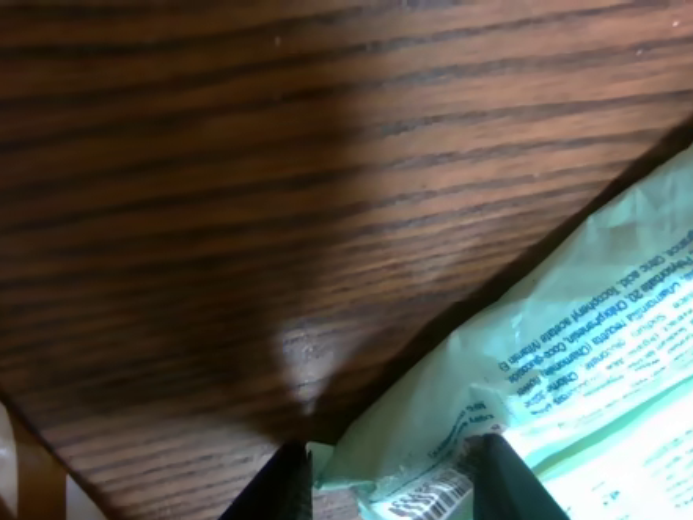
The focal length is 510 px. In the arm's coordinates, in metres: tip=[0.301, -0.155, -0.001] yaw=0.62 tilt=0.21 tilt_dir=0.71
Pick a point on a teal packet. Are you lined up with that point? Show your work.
Teal packet: pixel (668, 368)
Going straight down, the gripper lands at: (380, 464)
Error right in the image ≈ 0.048 m
Error up in the image ≈ 0.022 m
Image right, in the arm's axes = (cos(yaw), sin(yaw)) = (cos(0.62), sin(0.62)) = (0.814, 0.581)
Image up, in the arm's axes = (-sin(yaw), cos(yaw)) = (-0.581, 0.814)
Move = error right · image right + error up · image up = 0.048 · (0.814, 0.581) + 0.022 · (-0.581, 0.814) = (0.026, 0.046) m
New position = tip + move = (0.301, -0.155) + (0.026, 0.046) = (0.327, -0.109) m
Length of the move = √(0.026² + 0.046²) = 0.053 m
Lined up (within 0.02 m)? 0.053 ≥ 0.02, so no
